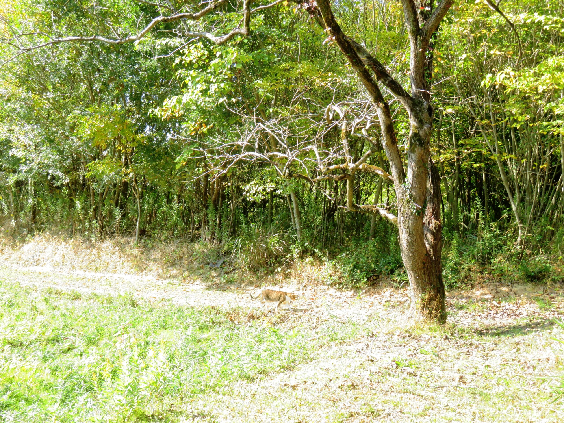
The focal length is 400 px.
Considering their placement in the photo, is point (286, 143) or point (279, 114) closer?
point (286, 143)

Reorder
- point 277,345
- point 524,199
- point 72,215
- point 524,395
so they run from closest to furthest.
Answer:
point 524,395 < point 277,345 < point 524,199 < point 72,215

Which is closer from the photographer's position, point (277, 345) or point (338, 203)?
point (277, 345)

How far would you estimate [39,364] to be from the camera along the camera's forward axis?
4508 millimetres

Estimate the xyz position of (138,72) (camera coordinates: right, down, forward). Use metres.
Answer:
(-4.10, -3.96, 11.39)

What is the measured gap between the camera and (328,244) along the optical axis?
33.9 ft

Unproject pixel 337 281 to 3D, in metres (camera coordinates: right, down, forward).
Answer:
(1.27, 1.61, 9.12)

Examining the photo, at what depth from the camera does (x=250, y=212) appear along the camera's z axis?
40.7 ft

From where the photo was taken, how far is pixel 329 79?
8000 mm

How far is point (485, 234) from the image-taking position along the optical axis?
8133 millimetres

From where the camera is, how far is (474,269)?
8.09 m

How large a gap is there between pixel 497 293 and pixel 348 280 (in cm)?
297

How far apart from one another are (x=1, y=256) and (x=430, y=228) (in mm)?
15588

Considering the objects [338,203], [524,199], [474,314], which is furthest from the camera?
[338,203]

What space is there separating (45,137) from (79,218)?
3332mm

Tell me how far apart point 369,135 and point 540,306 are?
4.51 metres

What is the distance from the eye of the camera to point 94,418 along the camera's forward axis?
120 inches

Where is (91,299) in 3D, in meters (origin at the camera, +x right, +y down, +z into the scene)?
(-3.92, 1.81, 8.23)

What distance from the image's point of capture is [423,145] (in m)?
5.27

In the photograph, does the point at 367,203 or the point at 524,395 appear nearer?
the point at 524,395

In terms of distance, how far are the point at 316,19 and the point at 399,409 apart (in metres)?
4.49

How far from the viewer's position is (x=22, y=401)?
366 cm

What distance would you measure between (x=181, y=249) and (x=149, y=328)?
6.37 m
